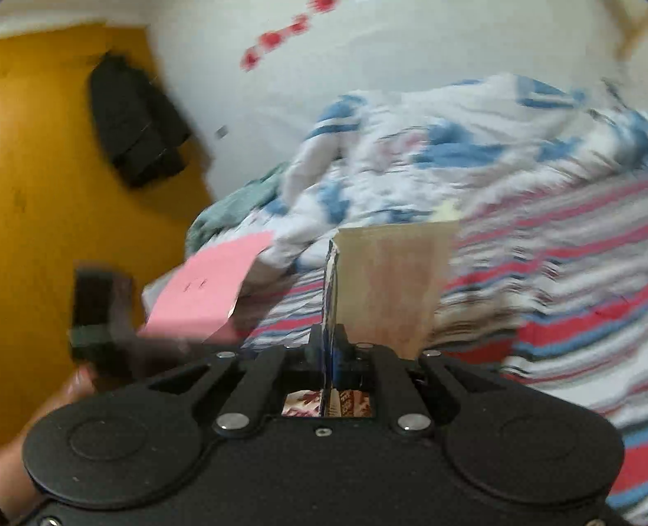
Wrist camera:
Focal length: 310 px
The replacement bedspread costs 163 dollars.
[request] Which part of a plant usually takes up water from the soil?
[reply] The roots
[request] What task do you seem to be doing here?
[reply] Handling a thin, flat tan object by a bed
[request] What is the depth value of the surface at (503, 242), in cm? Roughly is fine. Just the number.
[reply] 45
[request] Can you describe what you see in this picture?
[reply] A black gripper is in front of a bed with a striped cover and rumpled white and blue bedding, with a pink sheet nearby and a dark garment hanging against a yellow-orange surface.
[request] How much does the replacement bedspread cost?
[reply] The replacement bedspread costs 163 dollars.
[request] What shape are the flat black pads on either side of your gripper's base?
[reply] They are round, like discs.
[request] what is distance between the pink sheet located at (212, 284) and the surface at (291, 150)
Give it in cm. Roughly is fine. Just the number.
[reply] 110
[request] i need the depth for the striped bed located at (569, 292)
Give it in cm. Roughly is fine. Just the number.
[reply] 25
